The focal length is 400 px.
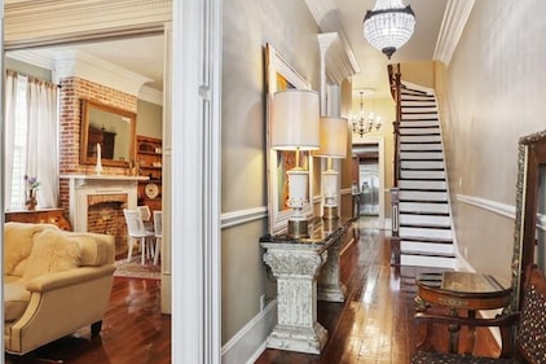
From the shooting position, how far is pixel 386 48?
3.29m

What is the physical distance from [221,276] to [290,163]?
1612mm

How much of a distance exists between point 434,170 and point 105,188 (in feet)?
18.9

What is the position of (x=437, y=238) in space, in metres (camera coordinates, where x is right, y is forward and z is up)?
(2.45, 5.77, -0.84)

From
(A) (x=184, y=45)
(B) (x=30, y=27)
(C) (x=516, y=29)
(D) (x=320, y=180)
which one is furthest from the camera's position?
(D) (x=320, y=180)

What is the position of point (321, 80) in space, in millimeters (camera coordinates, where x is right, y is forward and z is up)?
(614, 4927, 1266)

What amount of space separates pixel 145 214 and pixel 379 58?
5.05 m

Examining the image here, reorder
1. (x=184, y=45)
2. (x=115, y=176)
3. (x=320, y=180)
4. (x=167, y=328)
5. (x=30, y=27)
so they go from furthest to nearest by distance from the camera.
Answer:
1. (x=115, y=176)
2. (x=320, y=180)
3. (x=30, y=27)
4. (x=167, y=328)
5. (x=184, y=45)

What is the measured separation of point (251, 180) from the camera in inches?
111

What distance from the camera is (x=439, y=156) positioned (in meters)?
7.33

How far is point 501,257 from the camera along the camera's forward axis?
2.90 meters

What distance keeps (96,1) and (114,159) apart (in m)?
3.51

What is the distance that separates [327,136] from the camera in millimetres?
3999

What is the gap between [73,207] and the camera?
6.22m

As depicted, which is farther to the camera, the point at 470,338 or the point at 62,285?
the point at 62,285

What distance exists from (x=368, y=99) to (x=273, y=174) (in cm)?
814

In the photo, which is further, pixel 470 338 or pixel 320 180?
pixel 320 180

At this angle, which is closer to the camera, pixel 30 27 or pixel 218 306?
pixel 218 306

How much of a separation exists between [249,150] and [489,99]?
6.94 feet

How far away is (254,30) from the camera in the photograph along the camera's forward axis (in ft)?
9.38

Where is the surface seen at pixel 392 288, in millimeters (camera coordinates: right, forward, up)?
(1378, 4489, -1216)

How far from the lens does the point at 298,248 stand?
2.82m

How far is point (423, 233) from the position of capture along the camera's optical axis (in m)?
5.91
